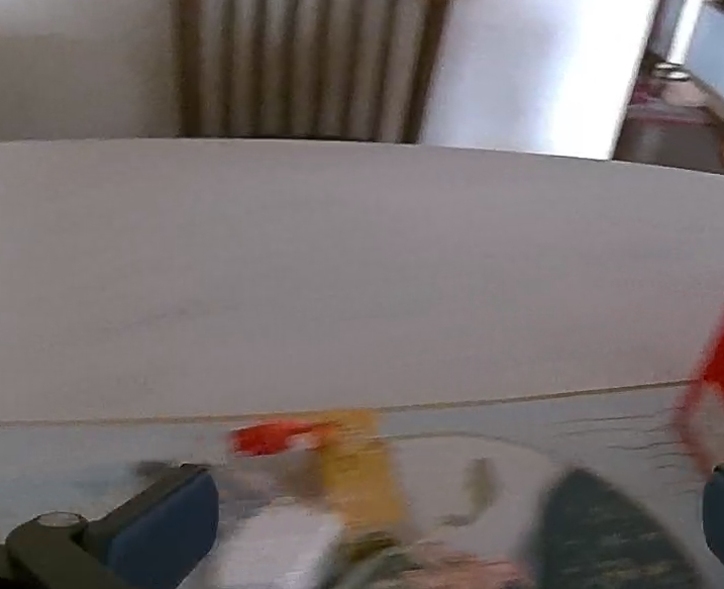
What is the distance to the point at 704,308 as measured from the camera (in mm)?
520

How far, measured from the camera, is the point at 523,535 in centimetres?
35.7

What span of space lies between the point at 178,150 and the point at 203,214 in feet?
0.311

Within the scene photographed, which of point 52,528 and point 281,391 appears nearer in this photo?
point 52,528

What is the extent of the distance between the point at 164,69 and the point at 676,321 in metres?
1.004

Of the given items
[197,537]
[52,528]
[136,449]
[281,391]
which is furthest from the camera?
[281,391]

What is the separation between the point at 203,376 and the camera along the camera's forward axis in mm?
421

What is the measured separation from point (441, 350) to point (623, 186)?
0.967 ft

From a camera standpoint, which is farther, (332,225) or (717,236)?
(717,236)

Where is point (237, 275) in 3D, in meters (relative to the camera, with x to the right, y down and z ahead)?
(-0.082, -0.012, 0.494)

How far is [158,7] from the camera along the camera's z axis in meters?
1.161

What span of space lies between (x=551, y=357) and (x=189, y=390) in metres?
0.221

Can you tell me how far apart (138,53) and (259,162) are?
73.3 cm

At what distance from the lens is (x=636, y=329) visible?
1.620 ft

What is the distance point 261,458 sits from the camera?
353 mm

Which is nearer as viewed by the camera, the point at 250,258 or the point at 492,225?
the point at 250,258

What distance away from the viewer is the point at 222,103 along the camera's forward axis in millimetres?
1255

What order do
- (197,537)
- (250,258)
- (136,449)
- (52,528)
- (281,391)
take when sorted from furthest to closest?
(250,258), (281,391), (136,449), (197,537), (52,528)

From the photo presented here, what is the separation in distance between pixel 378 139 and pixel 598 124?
476mm

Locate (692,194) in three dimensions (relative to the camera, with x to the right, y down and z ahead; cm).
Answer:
(30.7, -9.4, 65.7)

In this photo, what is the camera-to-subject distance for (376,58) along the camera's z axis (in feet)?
4.103

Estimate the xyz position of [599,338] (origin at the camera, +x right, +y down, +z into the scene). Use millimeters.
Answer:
(156, 30, 482)

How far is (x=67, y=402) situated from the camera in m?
0.393
